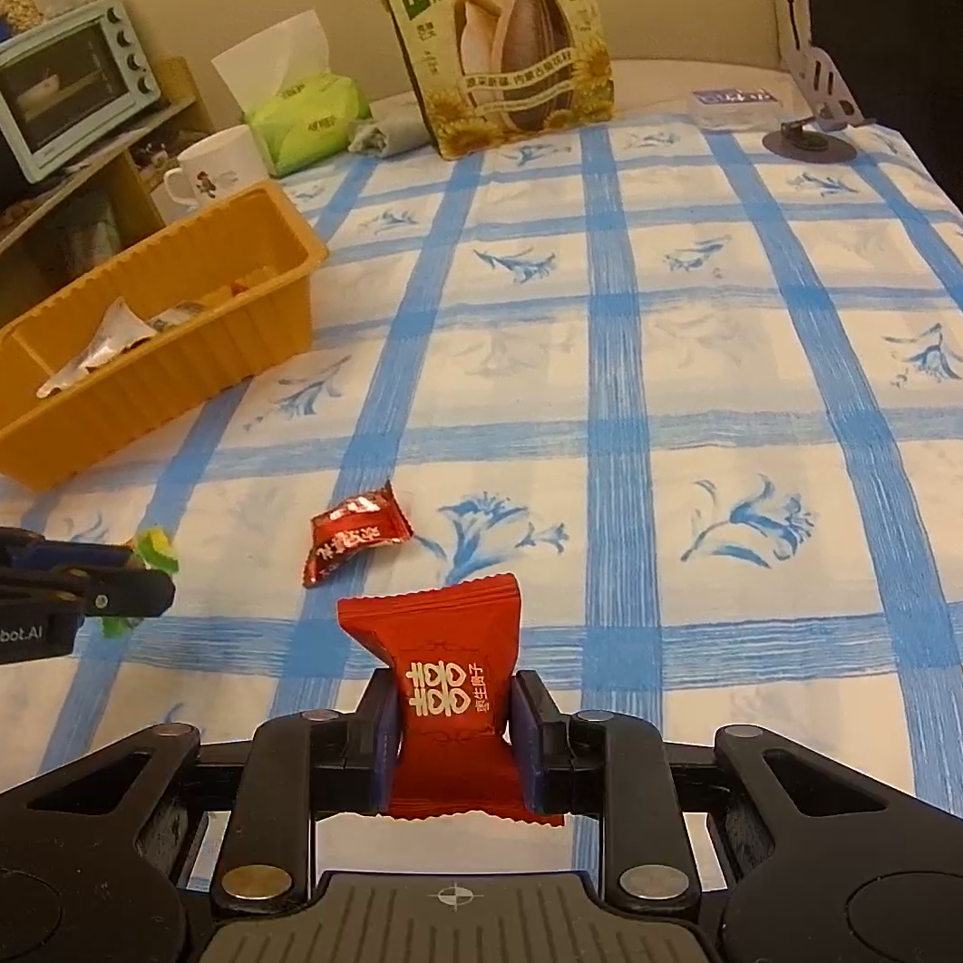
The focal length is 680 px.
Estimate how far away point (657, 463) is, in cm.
28.9
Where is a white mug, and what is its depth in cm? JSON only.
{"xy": [221, 164], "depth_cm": 58.9}
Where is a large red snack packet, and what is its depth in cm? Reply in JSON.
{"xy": [448, 643], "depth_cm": 14.4}
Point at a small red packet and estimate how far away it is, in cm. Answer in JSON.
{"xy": [367, 520], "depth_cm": 29.0}
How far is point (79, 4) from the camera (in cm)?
95.3
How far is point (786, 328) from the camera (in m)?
0.33
